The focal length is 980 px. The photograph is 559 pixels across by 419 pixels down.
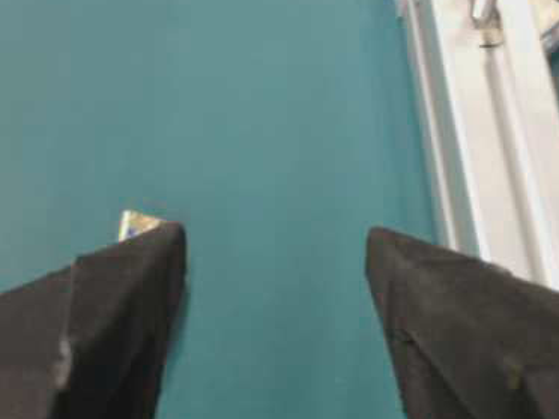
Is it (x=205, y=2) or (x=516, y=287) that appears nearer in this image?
(x=516, y=287)

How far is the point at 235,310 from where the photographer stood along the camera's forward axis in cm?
23.7

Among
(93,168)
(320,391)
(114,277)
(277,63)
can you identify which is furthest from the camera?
(277,63)

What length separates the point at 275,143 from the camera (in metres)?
0.270

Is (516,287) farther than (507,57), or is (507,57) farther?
(507,57)

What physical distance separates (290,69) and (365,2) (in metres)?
0.039

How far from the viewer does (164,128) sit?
0.881 feet

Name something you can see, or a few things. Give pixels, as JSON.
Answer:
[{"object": "plug", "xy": [142, 227]}]

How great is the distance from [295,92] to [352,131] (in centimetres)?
2.1

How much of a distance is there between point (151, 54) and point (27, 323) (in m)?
0.202

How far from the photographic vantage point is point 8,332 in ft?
0.288

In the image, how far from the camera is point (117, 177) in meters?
0.257

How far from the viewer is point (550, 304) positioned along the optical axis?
100 mm

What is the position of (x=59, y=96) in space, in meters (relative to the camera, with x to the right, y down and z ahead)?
(-0.061, -0.031, 0.271)

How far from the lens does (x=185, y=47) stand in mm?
287

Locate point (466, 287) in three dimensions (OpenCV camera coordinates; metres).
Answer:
(0.021, 0.009, 0.109)

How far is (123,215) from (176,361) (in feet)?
0.141

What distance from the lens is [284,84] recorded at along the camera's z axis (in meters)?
0.283
